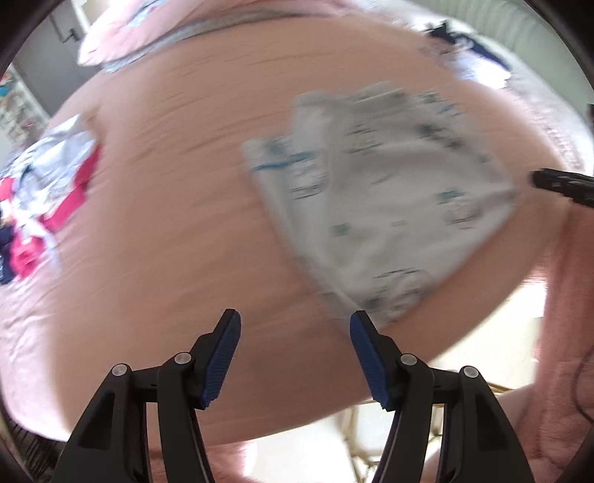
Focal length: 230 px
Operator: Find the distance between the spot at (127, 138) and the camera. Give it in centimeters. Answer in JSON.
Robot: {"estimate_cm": 23.6}
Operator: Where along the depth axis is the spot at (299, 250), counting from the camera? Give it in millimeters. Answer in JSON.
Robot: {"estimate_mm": 160}
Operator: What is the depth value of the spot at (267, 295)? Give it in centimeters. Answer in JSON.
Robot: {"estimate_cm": 15.4}
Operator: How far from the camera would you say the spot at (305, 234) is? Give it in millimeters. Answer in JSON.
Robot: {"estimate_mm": 160}
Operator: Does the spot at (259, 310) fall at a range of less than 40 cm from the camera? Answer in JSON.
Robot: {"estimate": true}
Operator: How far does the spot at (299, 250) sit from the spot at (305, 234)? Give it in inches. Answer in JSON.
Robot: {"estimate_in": 0.5}
